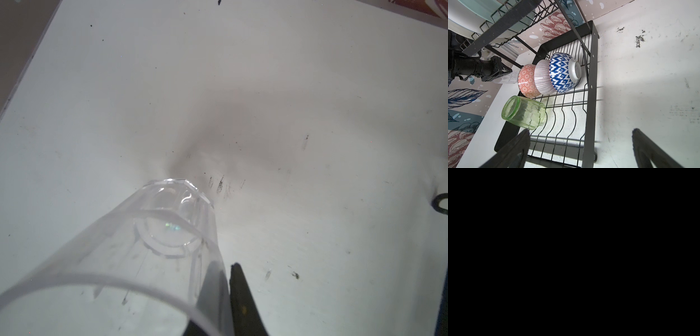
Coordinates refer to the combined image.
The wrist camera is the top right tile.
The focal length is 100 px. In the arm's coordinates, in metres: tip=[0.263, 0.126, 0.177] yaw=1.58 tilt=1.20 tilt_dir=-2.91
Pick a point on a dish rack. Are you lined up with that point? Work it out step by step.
Dish rack: pixel (591, 95)
Where the gripper would land if it went straight down: (622, 148)
Error right in the picture ~ -0.034 m
Error up in the picture ~ 0.094 m
Picture right, in the arm's axes = (cos(yaw), sin(yaw)) = (cos(1.58), sin(1.58)) = (-0.009, 1.000)
Picture up, in the arm's axes = (-sin(yaw), cos(yaw)) = (-1.000, -0.009)
Move = error right * picture right + error up * picture up = -0.034 * (-0.009, 1.000) + 0.094 * (-1.000, -0.009) = (-0.094, -0.035) m
New position = tip + move = (0.263, 0.126) + (-0.094, -0.035) = (0.169, 0.091) m
Distance to move = sqrt((-0.094)**2 + (-0.035)**2) = 0.100 m
Lined up (within 0.02 m)? 0.100 >= 0.02, so no
